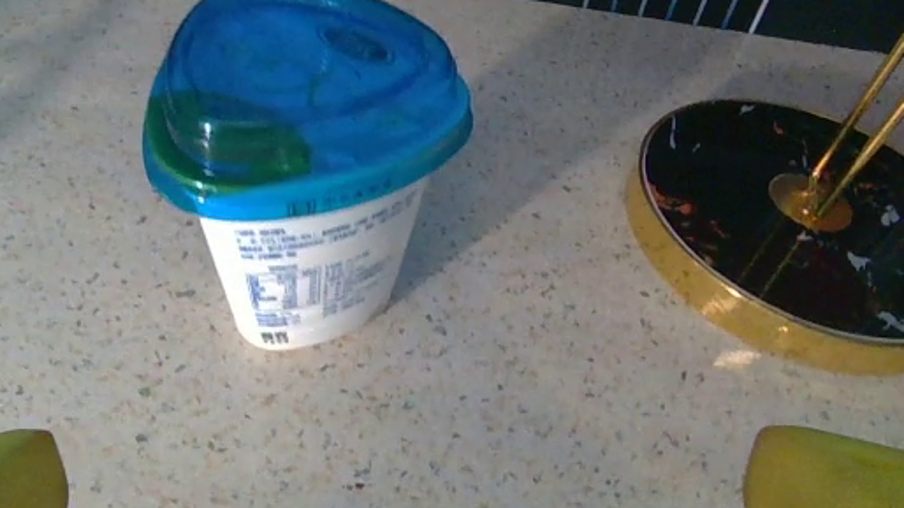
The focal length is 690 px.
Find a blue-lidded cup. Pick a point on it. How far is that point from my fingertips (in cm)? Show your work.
Where the fingertips would meet: at (403, 464), depth ≈ 9.3 cm
Blue-lidded cup: at (310, 104), depth ≈ 19.4 cm
Forward = object depth - fingertip depth = 19.4 - 9.3 = 10.1 cm
Right of the fingertips ≈ -2.5 cm
Down from the fingertips ≈ -6.4 cm
Total distance = √(forward² + right² + down²) = √(10.1² + (-2.5)² + (-6.4)²) = 12.2 cm
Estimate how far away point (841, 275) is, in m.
0.279
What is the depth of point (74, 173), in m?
0.316
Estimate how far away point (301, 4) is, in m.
0.229
